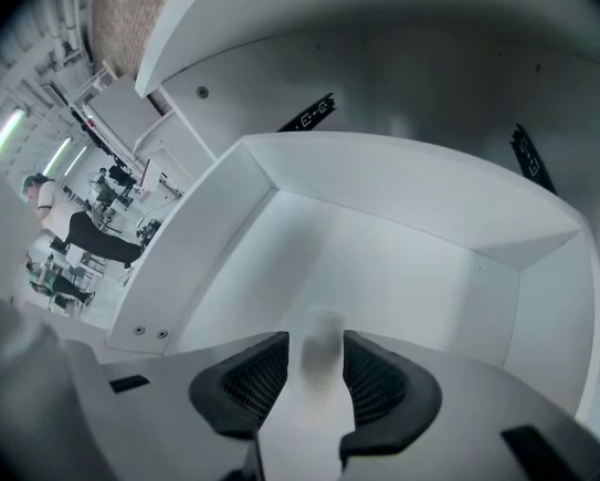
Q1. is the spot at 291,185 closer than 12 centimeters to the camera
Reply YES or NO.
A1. NO

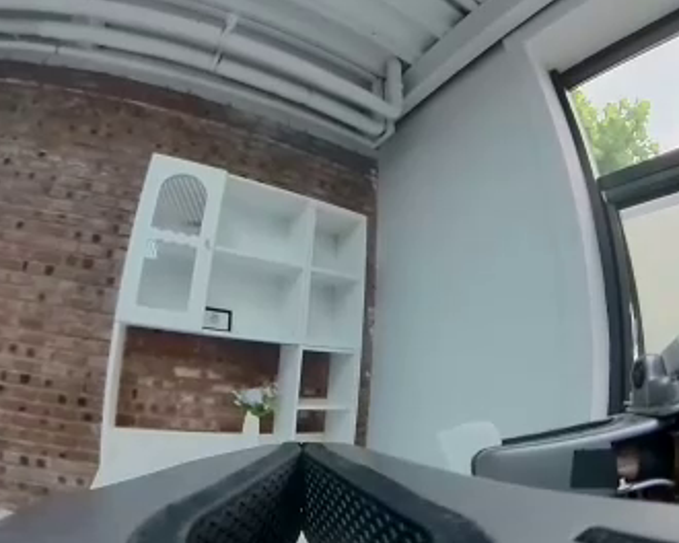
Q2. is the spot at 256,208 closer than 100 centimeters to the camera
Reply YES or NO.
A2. NO

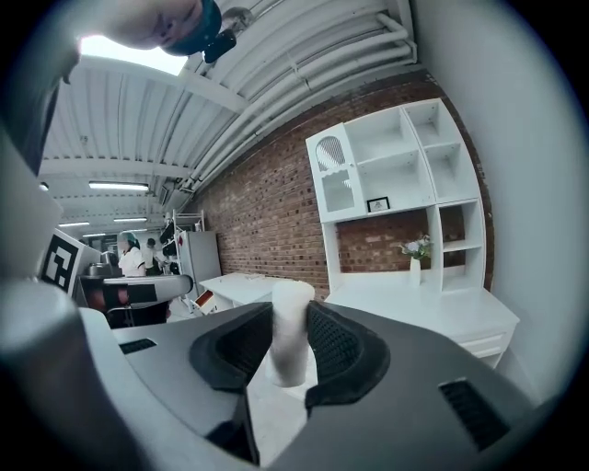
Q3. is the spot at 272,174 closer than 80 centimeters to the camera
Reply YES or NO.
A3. NO

